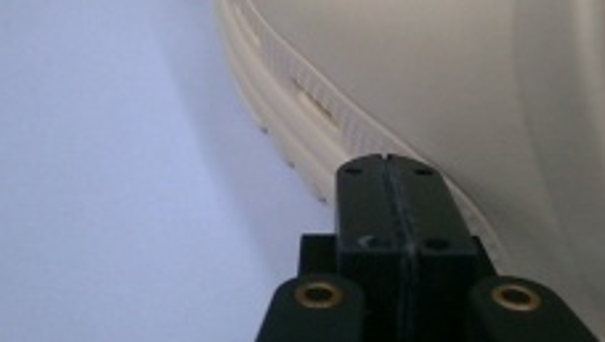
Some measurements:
- Pixel (75, 269) and pixel (83, 99): which one is nearer to the camera?
- pixel (75, 269)
- How far from the camera would you say pixel (256, 107) is in cm?
- ~17.6cm
- What's the distance to pixel (59, 67) from the camera position in cm?
- ~20.8cm
- I want to know how far pixel (94, 128) is from the camera. [cm]
- ~19.1cm
- How far does the camera sit from pixel (391, 67) in cm?
- ~9.4cm
- How far off is pixel (386, 253) from whoever took this picture in cm?
- ~7.8cm
- How far do you reckon pixel (256, 107) is from pixel (83, 99) in cm?
- ~6.5cm
